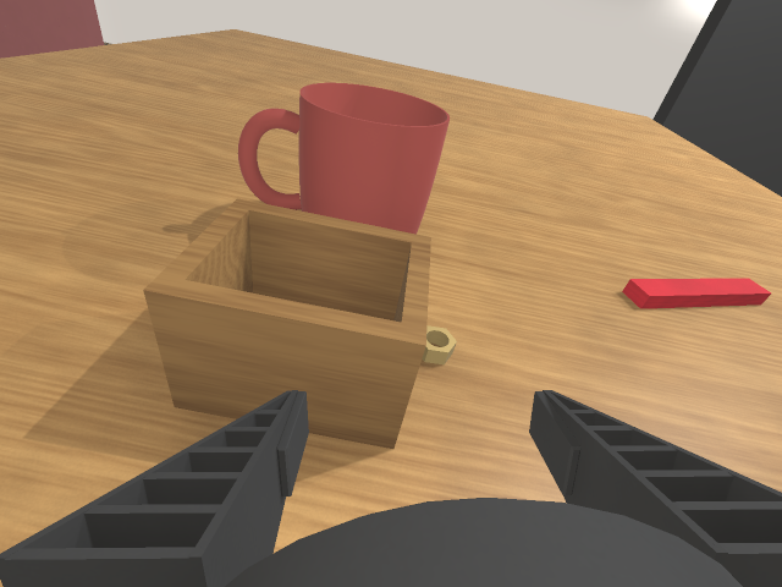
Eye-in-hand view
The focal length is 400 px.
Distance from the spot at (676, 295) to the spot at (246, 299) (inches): 10.2
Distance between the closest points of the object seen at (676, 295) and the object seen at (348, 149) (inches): 5.5
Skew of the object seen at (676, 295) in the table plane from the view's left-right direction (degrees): 14
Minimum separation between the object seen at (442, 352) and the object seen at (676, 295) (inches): 5.6
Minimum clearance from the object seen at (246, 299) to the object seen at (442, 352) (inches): 0.2
